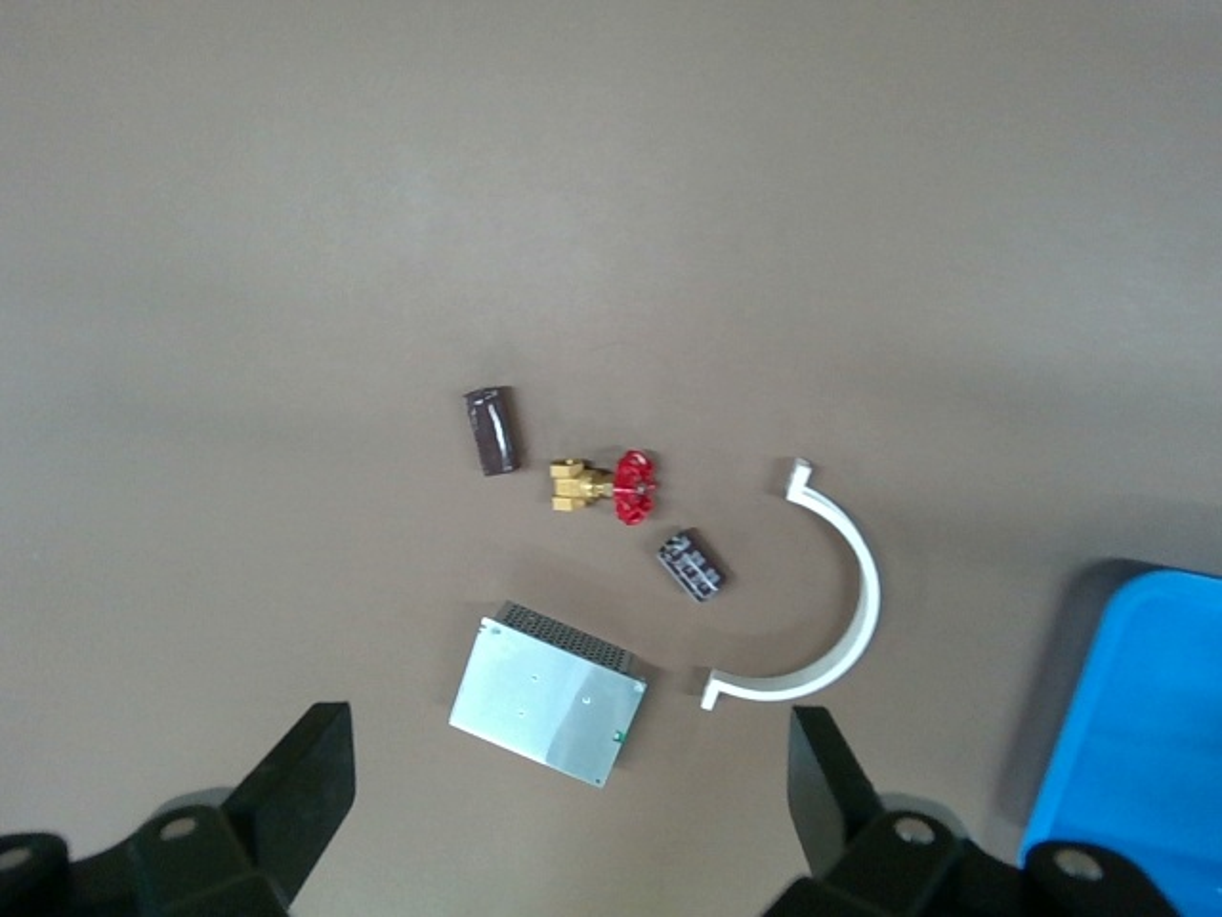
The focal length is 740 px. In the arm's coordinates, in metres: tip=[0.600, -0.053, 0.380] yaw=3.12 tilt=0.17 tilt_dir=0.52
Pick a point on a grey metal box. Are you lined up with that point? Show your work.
Grey metal box: pixel (548, 698)
Where the gripper would land: (682, 458)
Error right in the picture: about -0.098 m
Error up in the picture: about -0.176 m
Picture right, in the arm's axes = (cos(yaw), sin(yaw)) = (cos(3.12), sin(3.12)) = (-1.000, 0.022)
Picture up, in the arm's axes = (-sin(yaw), cos(yaw)) = (-0.022, -1.000)
Move = error right * picture right + error up * picture up = -0.098 * (-1.000, 0.022) + (-0.176) * (-0.022, -1.000) = (0.102, 0.174) m
Goal = tip + move = (0.600, -0.053) + (0.102, 0.174) = (0.702, 0.121) m
Distance to move = sqrt(0.102^2 + 0.174^2) = 0.202 m
Lined up (within 0.02 m)? 0.202 >= 0.02, so no
